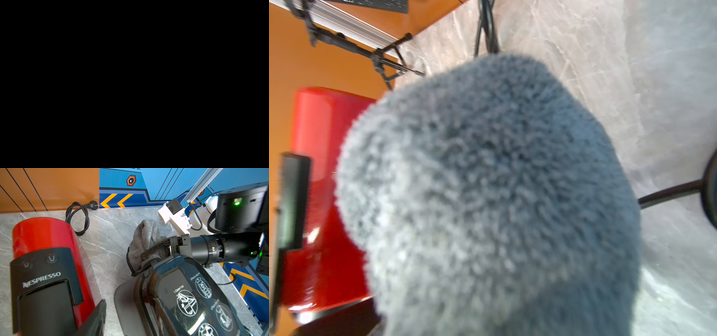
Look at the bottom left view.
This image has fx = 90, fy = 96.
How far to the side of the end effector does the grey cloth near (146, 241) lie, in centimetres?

3.3 centimetres right.

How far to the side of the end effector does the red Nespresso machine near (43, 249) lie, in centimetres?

10.7 centimetres left.

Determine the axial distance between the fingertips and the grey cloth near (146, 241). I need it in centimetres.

About 14.5 centimetres.

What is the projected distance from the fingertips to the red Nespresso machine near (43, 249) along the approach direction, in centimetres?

About 4.1 centimetres.

